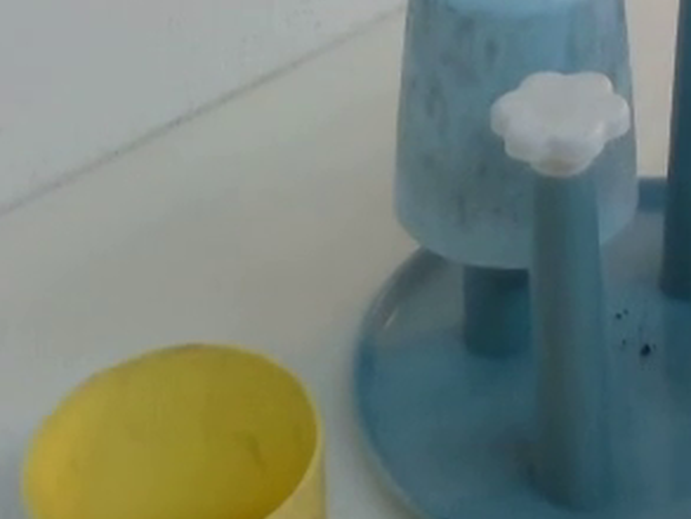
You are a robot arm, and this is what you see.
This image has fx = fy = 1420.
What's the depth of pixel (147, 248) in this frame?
about 0.57 m

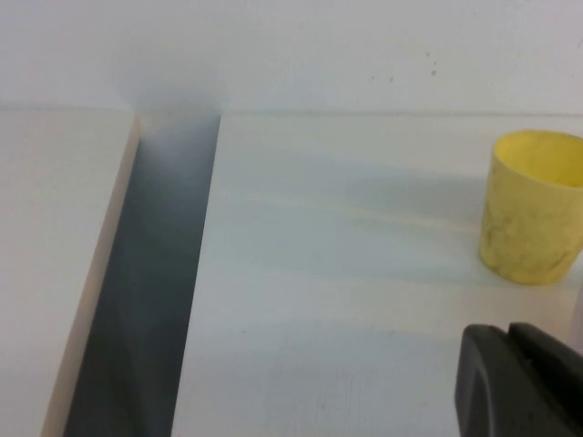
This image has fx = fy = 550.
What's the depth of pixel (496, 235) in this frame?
about 0.36 m

